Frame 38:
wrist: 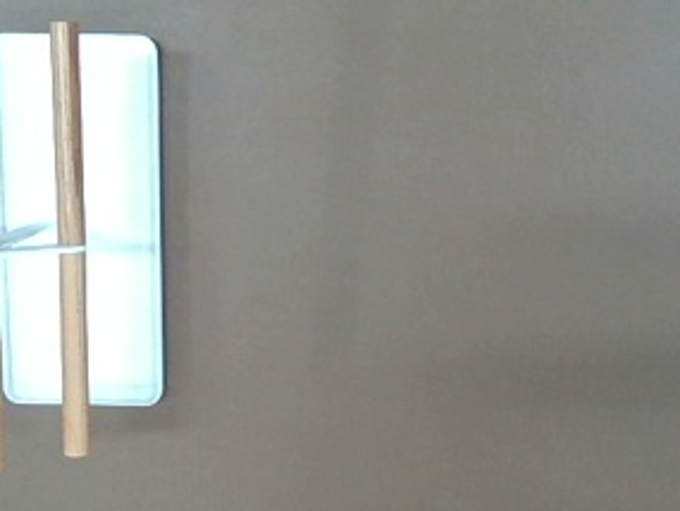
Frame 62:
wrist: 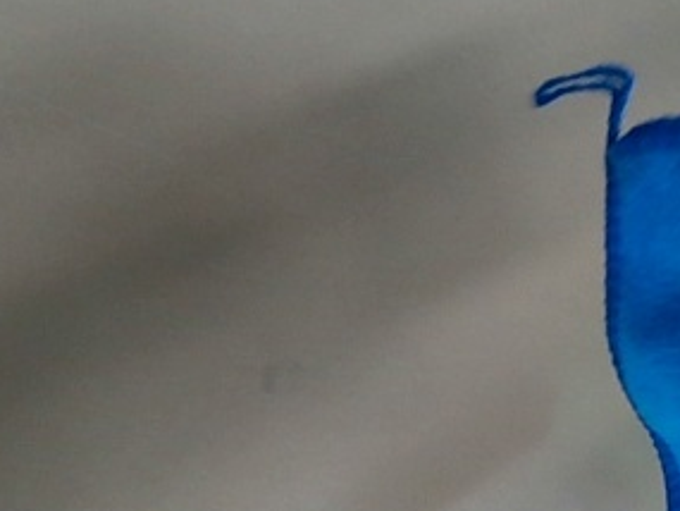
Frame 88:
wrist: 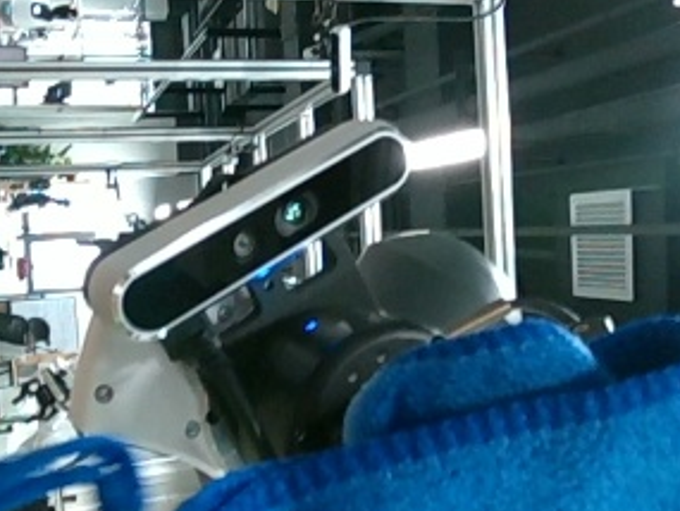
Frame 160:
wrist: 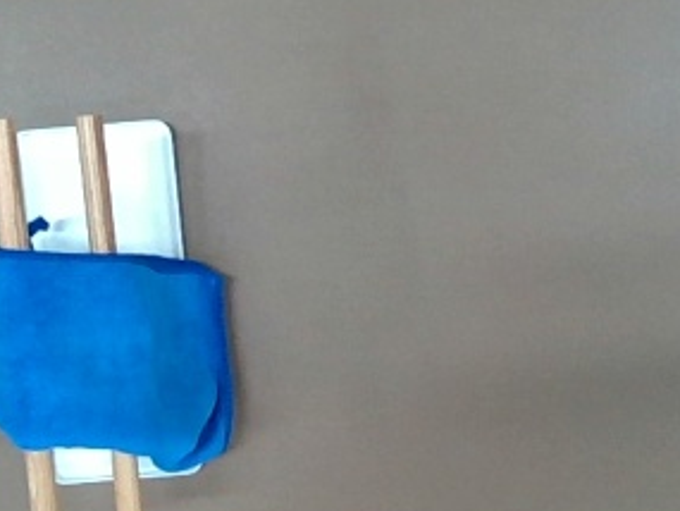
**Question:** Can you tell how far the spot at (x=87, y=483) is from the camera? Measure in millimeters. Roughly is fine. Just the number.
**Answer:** 637

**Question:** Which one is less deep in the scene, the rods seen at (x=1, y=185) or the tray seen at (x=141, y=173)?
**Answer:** rods

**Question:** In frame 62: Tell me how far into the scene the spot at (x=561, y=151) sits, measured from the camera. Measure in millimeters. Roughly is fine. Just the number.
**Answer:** 683

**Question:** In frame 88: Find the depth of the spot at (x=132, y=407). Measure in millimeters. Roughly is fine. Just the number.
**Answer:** 274

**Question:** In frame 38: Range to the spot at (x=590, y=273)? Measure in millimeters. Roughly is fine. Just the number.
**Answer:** 614

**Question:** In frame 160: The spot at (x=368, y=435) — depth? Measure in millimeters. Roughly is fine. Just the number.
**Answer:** 642

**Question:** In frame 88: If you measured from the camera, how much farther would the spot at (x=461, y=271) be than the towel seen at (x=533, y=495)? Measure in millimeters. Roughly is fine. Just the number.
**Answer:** 183

